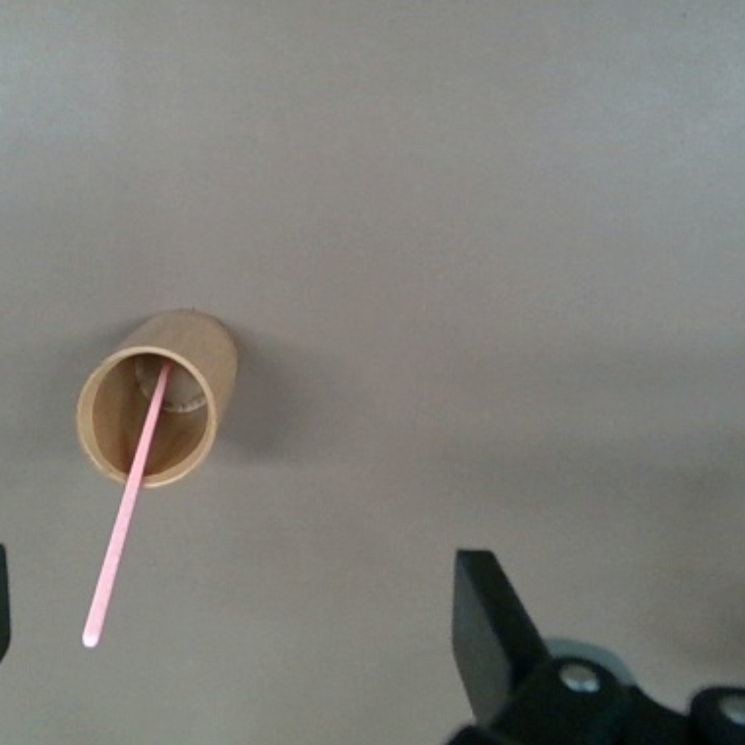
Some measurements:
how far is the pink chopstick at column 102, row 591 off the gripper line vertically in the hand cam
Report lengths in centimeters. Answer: 11 down
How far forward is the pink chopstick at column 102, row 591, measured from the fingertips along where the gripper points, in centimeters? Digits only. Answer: 19
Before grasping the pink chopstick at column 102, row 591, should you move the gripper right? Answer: No
